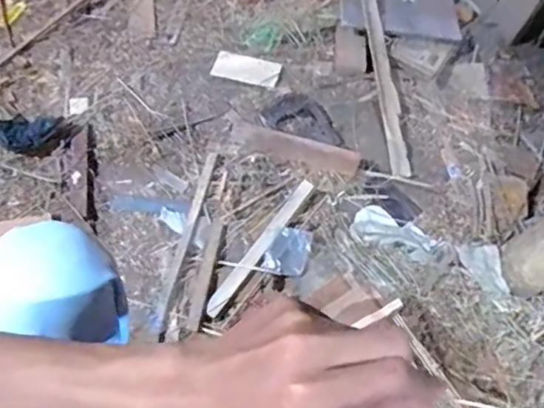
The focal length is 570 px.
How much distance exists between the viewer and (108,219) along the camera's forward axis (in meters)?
0.916

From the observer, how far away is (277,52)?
1.072m

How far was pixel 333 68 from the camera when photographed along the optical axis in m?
1.070

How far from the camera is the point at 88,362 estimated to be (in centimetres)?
31.2

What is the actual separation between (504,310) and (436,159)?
0.292m

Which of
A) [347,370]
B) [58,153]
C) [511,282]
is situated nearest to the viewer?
[347,370]

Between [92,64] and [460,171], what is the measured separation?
0.683 m

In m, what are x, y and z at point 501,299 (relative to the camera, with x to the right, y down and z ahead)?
(0.336, 0.140, 0.831)

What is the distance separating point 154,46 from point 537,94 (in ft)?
2.359

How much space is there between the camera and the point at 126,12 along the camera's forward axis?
1.100m

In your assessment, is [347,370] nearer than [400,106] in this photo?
Yes

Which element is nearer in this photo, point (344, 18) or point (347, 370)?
point (347, 370)

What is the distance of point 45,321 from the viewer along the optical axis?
0.394m

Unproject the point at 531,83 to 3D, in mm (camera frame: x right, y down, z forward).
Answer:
(486, -227, 1064)

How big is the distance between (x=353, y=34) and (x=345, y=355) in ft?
2.993

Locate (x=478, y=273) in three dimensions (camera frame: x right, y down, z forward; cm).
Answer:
(30.9, 10.3, 84.9)

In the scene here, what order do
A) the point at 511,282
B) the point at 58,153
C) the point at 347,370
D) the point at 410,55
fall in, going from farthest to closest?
the point at 410,55 > the point at 58,153 > the point at 511,282 > the point at 347,370

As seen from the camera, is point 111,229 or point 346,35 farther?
point 346,35

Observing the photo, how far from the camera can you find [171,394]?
0.297 m

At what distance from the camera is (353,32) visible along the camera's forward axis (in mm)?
1070

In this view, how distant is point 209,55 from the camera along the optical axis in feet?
3.479

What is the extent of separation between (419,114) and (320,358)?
0.839m

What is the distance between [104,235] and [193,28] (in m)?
0.447
